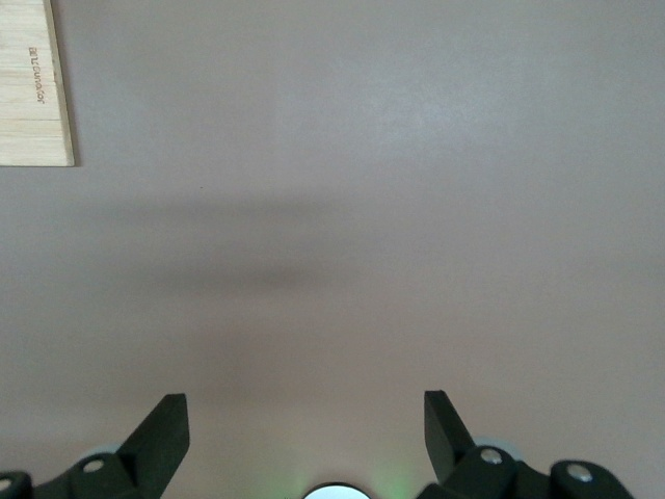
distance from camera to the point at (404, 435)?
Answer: 671 millimeters
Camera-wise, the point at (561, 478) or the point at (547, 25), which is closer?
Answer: the point at (561, 478)
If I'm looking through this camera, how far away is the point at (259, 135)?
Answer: 564 millimeters
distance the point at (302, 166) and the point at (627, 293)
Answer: 520 millimeters
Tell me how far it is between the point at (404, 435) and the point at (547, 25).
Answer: 641 millimeters
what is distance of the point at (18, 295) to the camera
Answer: 633 millimeters
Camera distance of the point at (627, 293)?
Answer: 600 millimeters
